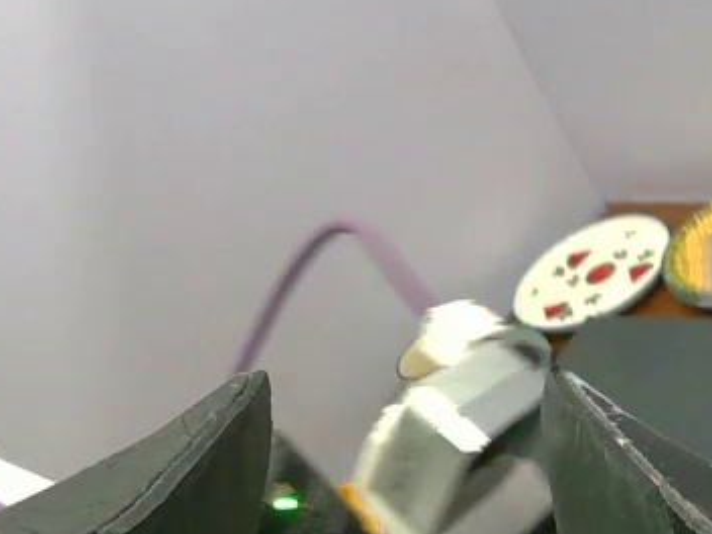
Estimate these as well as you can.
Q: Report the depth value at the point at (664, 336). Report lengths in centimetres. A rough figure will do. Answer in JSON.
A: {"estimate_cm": 71}
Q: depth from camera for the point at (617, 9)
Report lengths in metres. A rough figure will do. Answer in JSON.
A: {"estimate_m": 0.84}
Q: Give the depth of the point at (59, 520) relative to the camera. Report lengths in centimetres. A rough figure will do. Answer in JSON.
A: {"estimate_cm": 8}
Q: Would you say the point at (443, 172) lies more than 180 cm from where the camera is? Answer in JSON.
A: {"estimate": false}
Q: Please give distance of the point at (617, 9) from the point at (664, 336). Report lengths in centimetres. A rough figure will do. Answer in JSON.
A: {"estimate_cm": 37}
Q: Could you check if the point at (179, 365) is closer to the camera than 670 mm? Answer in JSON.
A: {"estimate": false}
